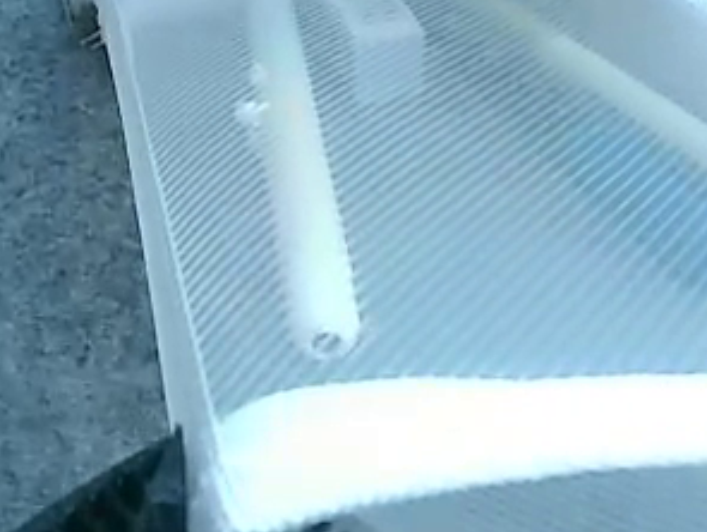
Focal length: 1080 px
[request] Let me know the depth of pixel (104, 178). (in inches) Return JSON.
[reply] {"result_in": 11.0}
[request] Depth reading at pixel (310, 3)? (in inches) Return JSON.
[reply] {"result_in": 10.3}
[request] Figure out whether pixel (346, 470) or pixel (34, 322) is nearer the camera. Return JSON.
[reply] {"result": "pixel (346, 470)"}
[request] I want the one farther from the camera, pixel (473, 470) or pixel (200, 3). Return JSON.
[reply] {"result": "pixel (200, 3)"}
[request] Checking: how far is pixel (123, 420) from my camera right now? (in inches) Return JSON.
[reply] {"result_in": 10.6}
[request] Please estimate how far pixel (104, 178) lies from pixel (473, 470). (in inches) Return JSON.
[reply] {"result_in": 7.2}
